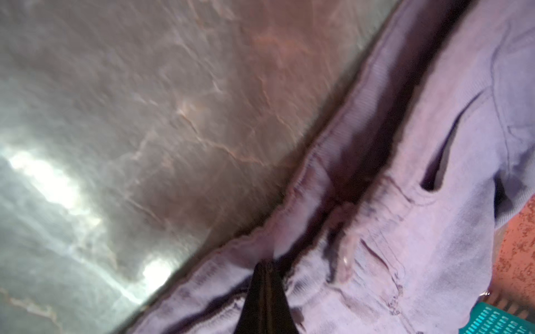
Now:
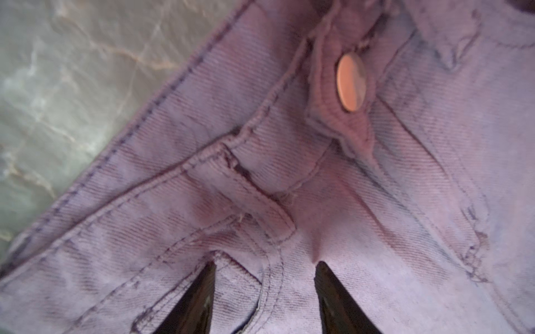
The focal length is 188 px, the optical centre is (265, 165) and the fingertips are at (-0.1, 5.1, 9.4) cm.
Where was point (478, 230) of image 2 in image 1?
[398, 284]
